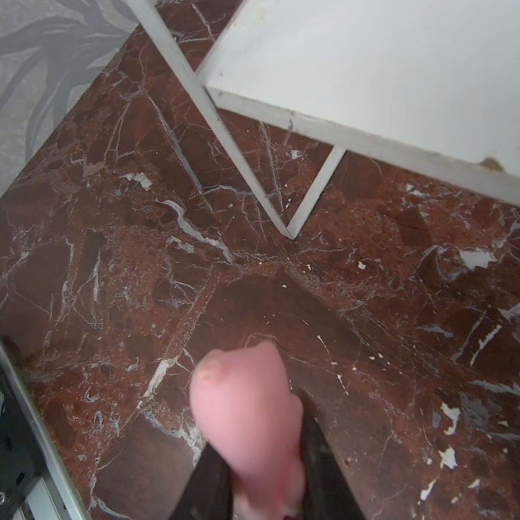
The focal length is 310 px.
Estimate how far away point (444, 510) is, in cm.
18.6
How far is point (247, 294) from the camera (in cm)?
27.6
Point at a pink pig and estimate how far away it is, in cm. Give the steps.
Position in the image: (244, 405)
Endpoints: (217, 450), (302, 412)
Size in the image = sqrt((302 - 217)^2 + (450 - 412)^2) = 93 px
Real size: about 2.3 cm
Distance = focal length * real size / size in the image = 310 * 2.3 / 93 = 7.7 cm
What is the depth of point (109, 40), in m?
0.530
